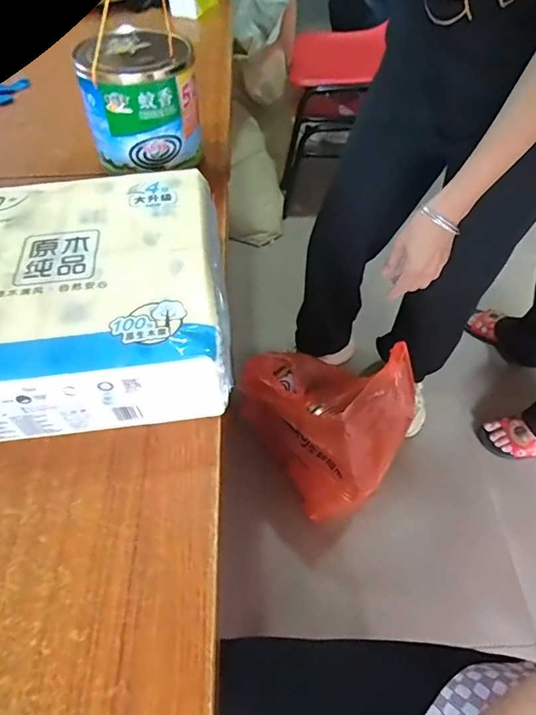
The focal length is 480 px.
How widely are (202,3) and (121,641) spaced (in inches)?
46.04

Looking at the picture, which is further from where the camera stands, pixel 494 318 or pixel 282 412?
pixel 494 318

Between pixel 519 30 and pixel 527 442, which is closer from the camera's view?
pixel 519 30

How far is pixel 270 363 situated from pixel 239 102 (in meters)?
0.852

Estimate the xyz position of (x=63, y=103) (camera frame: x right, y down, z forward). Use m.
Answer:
(-0.330, -0.409, 0.775)

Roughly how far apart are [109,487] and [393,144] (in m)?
0.683

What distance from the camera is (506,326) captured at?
3.791ft

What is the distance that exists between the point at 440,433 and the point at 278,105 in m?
0.985

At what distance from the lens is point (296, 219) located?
1518 millimetres

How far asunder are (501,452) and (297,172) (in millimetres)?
986

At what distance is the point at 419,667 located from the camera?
450mm

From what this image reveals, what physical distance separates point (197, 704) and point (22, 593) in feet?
0.493

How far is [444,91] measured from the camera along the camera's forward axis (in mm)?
580

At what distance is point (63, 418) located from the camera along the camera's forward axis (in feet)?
1.342

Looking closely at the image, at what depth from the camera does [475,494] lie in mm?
982

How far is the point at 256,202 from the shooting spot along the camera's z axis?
143.2 cm

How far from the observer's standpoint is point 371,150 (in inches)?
31.67

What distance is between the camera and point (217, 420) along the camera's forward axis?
0.438 metres

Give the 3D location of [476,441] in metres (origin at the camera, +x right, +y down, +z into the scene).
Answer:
(0.454, 0.183, 1.045)

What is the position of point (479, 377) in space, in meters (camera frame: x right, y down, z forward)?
(0.522, 0.050, 1.186)

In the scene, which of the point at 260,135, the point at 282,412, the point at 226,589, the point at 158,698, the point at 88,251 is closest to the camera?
the point at 158,698

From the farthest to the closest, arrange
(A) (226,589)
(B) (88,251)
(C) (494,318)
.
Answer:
(C) (494,318), (A) (226,589), (B) (88,251)

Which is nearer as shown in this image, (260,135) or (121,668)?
(121,668)
